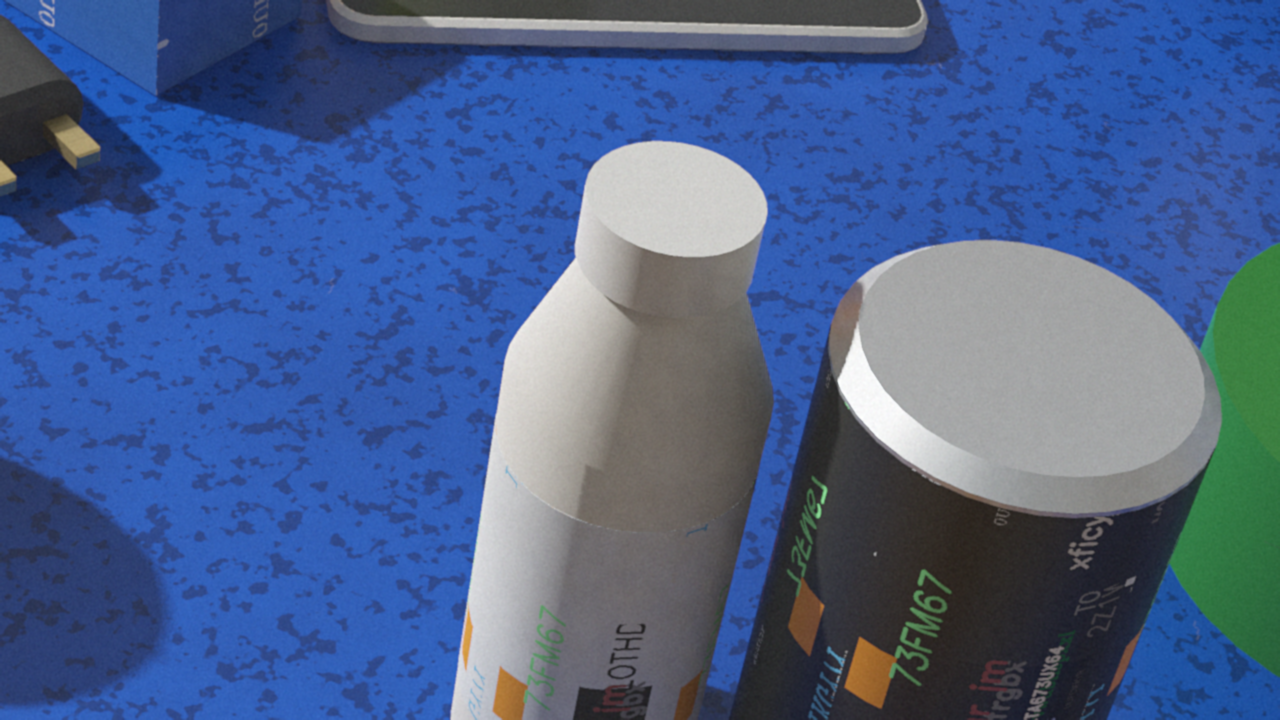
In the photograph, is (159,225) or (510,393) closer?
(510,393)

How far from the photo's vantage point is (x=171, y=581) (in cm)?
53.9

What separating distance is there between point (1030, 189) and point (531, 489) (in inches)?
10.26

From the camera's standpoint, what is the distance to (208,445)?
1.868ft

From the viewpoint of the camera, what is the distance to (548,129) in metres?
0.67

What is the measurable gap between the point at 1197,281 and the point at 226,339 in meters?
0.24

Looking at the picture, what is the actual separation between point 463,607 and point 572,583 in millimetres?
84

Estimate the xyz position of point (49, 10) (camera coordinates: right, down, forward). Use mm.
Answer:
(-147, -87, 666)

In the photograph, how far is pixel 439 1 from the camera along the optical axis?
0.69 m

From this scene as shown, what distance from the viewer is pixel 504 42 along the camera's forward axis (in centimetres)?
69.2

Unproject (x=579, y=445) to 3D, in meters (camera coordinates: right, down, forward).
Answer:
(-0.010, 0.014, 0.447)

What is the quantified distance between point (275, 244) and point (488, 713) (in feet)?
0.54

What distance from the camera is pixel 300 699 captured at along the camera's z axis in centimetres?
52.1

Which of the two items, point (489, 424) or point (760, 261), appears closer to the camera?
point (489, 424)

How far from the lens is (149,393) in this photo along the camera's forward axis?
1.898 feet

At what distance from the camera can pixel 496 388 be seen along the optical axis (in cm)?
59.6
